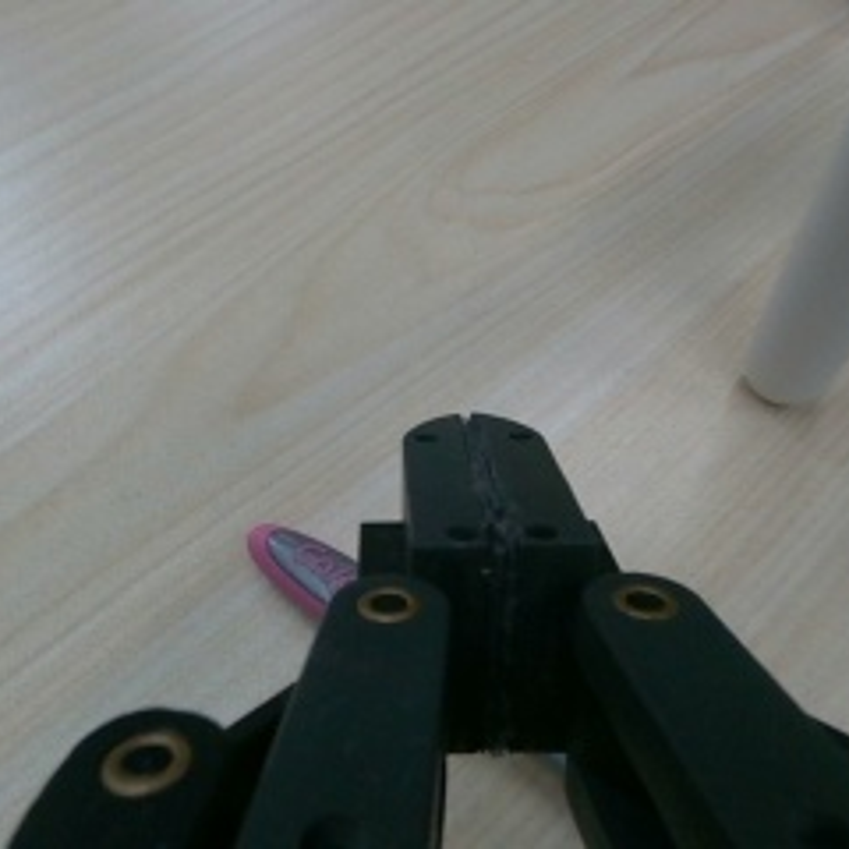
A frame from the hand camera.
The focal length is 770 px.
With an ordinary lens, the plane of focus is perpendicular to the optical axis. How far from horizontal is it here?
~33°
